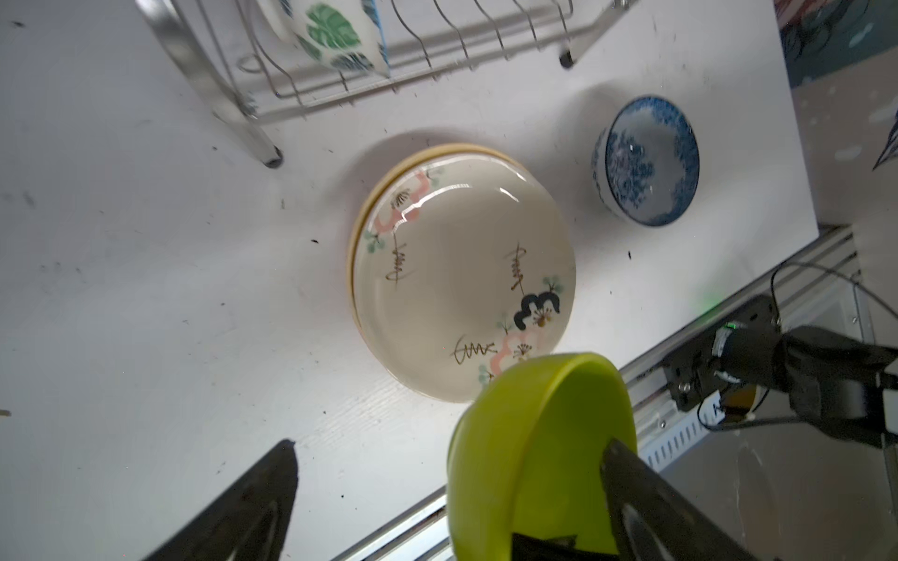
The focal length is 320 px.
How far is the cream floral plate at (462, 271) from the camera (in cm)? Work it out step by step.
Physical size: about 19.9 cm
Edge pixels: (358, 329), (557, 207)
Apparent size = sqrt((557 - 358)^2 + (329 - 207)^2) = 233 px
Depth = focal length * physical size / apparent size = 320 * 19.9 / 233 = 27.3 cm
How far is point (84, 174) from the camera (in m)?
0.226
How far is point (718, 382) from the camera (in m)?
0.402
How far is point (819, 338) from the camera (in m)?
0.317
